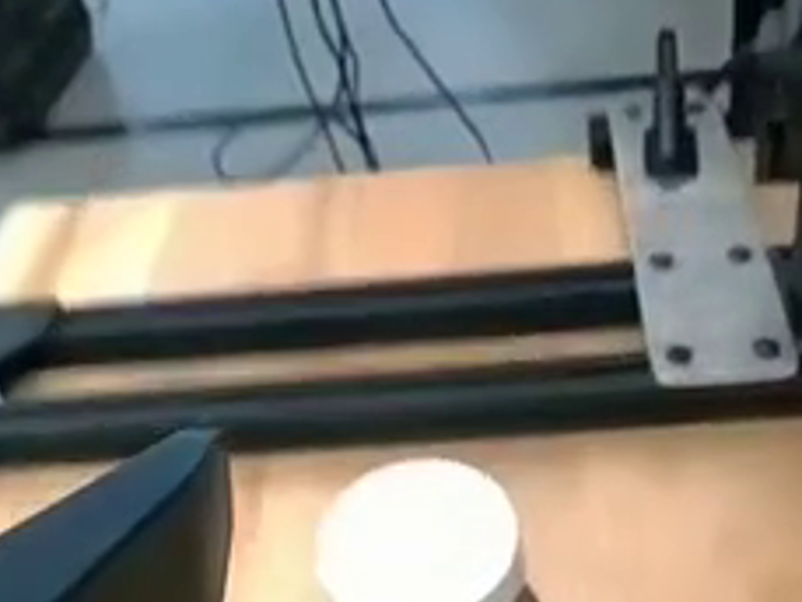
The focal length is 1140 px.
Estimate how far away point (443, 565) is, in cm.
24.1
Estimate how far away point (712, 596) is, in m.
0.347
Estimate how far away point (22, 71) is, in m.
2.231
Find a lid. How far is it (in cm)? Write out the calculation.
Position in the image: (418, 551)
Opposite edges: (320, 556), (520, 556)
Apparent span = 520 − 320 = 200 px
Real span ≈ 4.3 cm
Distance = focal length × real span ÷ apparent span = 1140 × 4.3 ÷ 200 = 24.5 cm
